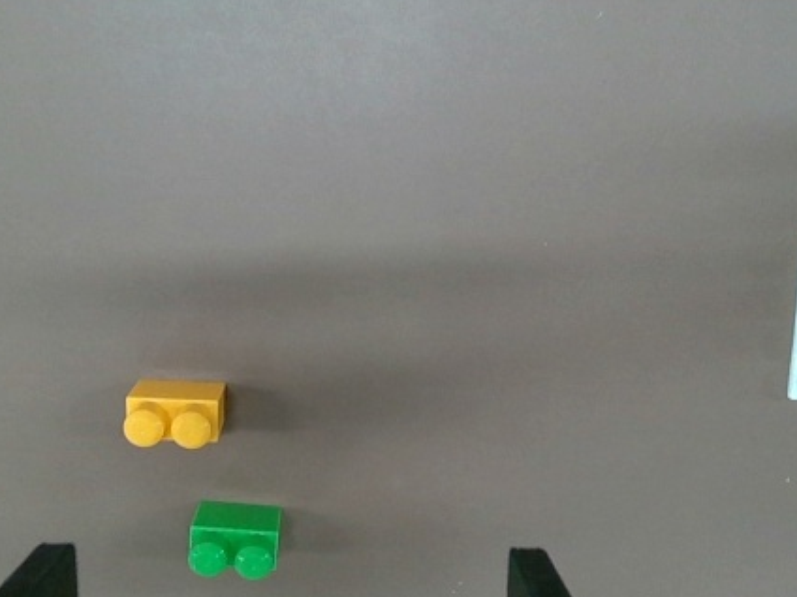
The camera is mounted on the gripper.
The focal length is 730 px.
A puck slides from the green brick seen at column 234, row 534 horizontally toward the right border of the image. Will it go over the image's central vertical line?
yes
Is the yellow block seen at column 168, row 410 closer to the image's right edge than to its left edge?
no
